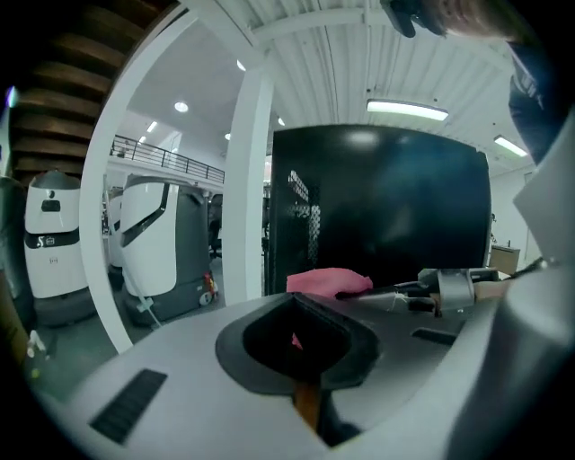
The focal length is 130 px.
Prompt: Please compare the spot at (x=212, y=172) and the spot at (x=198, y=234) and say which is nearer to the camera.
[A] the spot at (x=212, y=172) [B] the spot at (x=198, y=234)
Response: B

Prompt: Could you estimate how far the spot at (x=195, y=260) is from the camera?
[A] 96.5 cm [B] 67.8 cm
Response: A

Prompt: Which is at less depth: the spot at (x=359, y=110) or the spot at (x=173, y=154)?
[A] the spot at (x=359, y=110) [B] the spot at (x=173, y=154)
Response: A

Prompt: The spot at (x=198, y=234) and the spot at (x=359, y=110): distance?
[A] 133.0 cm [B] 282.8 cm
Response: B

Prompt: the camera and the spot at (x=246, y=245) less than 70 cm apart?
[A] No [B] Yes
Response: A

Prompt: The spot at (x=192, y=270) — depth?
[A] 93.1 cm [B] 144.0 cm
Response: A

